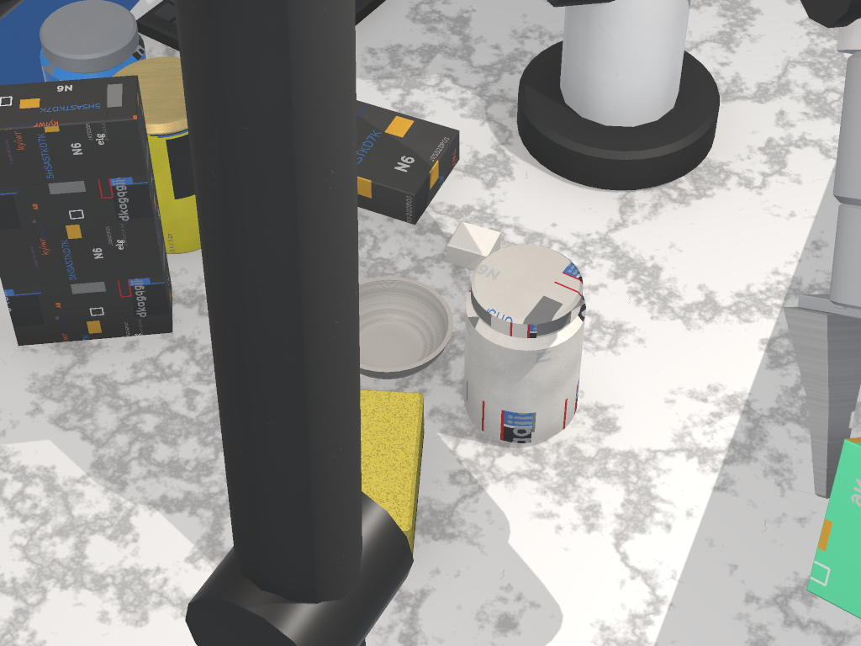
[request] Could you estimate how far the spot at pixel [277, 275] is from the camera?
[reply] Approximately 53.1 cm.
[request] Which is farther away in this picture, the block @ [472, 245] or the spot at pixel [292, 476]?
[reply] The block @ [472, 245].
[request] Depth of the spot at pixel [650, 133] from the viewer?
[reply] Approximately 113.7 cm.
